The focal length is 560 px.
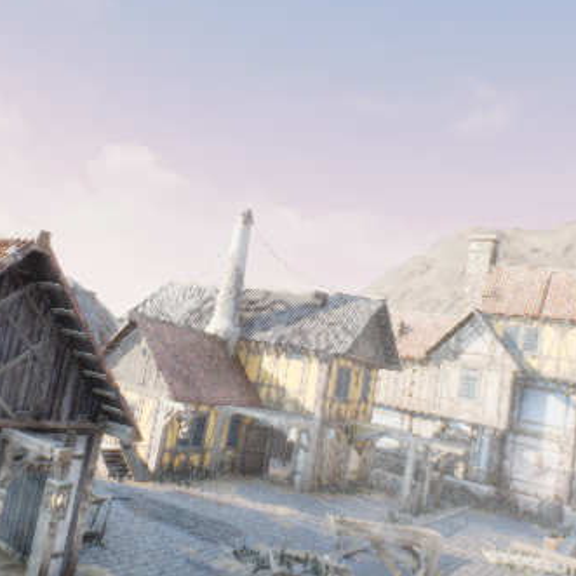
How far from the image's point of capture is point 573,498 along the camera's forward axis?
29.6 m

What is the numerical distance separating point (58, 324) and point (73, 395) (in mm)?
1348

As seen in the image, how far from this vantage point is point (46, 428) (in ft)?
29.9

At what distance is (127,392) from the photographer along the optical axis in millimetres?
21142

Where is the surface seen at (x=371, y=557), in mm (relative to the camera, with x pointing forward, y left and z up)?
(16696, -2241, -7795)

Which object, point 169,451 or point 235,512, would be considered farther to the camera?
point 169,451

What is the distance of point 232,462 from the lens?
24215mm

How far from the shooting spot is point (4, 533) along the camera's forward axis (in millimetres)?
10764

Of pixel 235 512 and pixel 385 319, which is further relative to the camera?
pixel 385 319

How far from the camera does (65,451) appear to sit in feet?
25.0

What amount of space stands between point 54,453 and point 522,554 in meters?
19.3

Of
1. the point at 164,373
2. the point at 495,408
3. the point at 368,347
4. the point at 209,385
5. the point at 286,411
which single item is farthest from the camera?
the point at 495,408

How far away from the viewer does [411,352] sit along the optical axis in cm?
3517

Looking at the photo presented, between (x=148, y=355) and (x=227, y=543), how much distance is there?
8.50 metres

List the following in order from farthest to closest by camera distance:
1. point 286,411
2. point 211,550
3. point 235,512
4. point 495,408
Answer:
point 495,408 → point 286,411 → point 235,512 → point 211,550

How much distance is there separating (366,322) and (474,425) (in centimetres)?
976

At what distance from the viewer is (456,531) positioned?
22828 millimetres

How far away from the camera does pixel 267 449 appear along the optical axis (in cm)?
2491

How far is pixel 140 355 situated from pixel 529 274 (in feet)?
75.6

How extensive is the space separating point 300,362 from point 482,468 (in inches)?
493

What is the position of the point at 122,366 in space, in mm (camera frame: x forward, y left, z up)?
(21599, 6722, -3223)

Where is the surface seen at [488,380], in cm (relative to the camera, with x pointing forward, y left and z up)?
(3160, -1012, -492)

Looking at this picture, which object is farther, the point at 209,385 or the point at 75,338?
the point at 209,385
